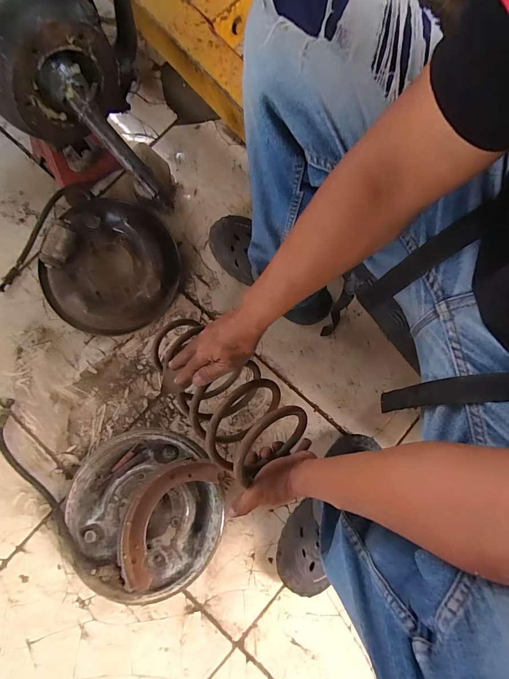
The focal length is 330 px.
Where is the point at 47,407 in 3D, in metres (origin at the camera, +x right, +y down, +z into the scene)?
(-0.404, 0.132, 0.648)

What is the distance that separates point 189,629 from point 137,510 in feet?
0.812

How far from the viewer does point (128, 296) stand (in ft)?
2.174

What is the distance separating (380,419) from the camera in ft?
2.118

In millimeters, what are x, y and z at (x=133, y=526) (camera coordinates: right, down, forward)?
(-200, 310, 550)

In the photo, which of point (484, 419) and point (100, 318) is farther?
point (100, 318)

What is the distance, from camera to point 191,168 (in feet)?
2.390

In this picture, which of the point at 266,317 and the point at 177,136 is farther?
the point at 177,136

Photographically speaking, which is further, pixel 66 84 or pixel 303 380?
pixel 303 380

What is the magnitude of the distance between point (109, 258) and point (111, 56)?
13.72 inches

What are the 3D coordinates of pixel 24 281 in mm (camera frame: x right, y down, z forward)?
(-478, -121, 690)

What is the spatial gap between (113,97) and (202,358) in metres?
0.392

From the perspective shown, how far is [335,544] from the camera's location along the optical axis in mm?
447

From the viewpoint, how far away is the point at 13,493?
618mm

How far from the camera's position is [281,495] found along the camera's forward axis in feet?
1.343

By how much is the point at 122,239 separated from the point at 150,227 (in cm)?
6.0

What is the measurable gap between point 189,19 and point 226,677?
1155 millimetres

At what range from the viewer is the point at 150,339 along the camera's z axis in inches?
26.47

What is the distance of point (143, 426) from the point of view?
0.645 metres

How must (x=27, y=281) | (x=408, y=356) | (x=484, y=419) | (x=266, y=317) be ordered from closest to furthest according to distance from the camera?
(x=484, y=419)
(x=266, y=317)
(x=408, y=356)
(x=27, y=281)

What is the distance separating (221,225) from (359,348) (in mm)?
371

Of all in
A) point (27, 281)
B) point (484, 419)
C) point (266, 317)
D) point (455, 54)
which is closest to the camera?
point (455, 54)

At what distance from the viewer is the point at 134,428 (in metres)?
0.643
